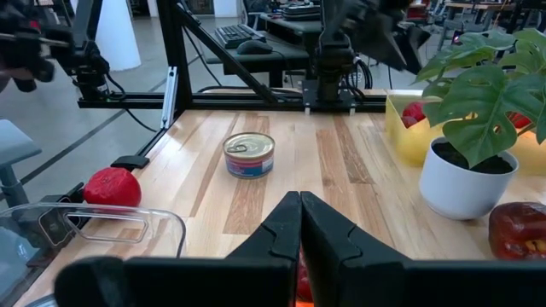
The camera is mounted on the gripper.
The tuna tin at (249, 146) appears at a camera distance of 18.0 inches.
Side to side, the width of the tuna tin at (249, 146) is about 2.9 inches.
A straight line from the red pepper at (516, 217) to the tuna tin at (249, 146) would be 13.6 inches long.
